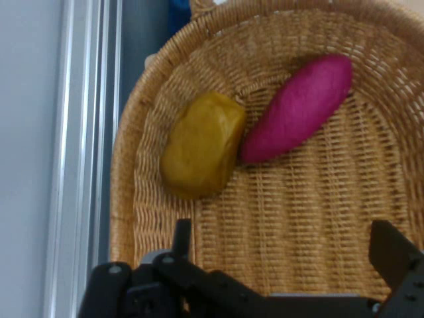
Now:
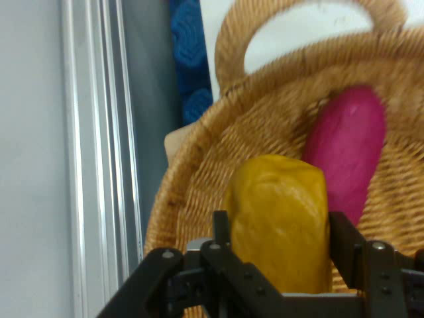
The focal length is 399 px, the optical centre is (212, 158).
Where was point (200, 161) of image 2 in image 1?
[170, 74]
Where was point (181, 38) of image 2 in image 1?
out of view
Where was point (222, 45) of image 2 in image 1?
out of view
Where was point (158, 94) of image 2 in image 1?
[149, 31]
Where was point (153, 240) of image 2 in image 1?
[123, 129]
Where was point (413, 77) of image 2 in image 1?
[343, 28]
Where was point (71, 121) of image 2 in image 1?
[65, 36]
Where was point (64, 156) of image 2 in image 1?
[56, 66]
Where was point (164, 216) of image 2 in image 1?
[135, 112]
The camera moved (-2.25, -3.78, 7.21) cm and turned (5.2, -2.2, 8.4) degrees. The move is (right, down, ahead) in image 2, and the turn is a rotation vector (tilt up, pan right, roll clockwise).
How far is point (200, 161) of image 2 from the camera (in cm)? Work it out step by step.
In image 1: (170, 74)
Lens distortion: small
Without the rotation = (170, 74) rotated by (-5.2, 2.2, -8.4) degrees = (177, 117)
Shift in y = 117 - 161 = -44 px
Pixels from centre = 117 - 158 = -41 px
Depth = (focal length * move down - pixels from centre * move ahead) / shift = (399 * (-3.78) - (-41) * 7.21) / (-44) = (-1508.22 - (-295.61)) / (-44) = -1212.61 / (-44) = 27.6 cm
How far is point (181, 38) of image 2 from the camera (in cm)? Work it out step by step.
In image 1: out of view, so can't triangulate
Estimated depth ≈ 63.1 cm
